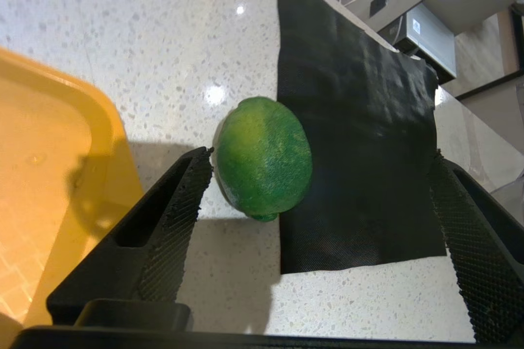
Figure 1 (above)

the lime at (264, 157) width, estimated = 8.0 cm
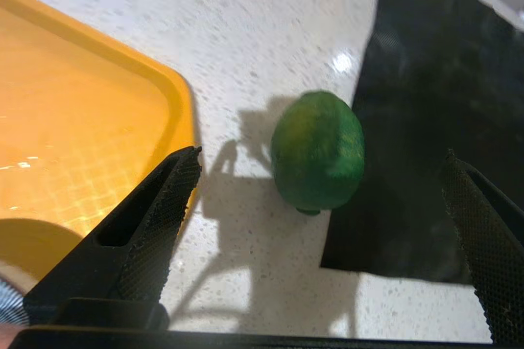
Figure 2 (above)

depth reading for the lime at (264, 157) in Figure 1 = 20.3 cm
